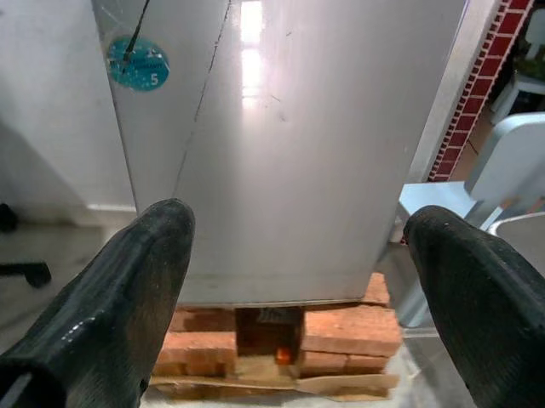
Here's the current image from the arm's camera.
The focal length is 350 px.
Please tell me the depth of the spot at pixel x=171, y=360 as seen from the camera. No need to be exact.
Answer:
Somewhere near 758 millimeters.
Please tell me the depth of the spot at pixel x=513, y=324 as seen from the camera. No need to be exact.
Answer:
Somewhere near 61 millimeters.
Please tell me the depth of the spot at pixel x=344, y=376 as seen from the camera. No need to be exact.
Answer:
Somewhere near 774 millimeters.
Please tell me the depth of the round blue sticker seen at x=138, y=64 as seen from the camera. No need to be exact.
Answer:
Somewhere near 408 millimeters.
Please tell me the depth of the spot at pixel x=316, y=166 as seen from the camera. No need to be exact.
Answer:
Somewhere near 519 millimeters.
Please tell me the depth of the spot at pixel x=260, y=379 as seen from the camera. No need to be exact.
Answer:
Somewhere near 816 millimeters.
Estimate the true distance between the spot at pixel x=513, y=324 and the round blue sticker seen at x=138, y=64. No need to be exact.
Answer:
Approximately 443 millimeters.
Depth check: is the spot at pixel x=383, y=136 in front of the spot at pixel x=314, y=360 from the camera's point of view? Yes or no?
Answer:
yes
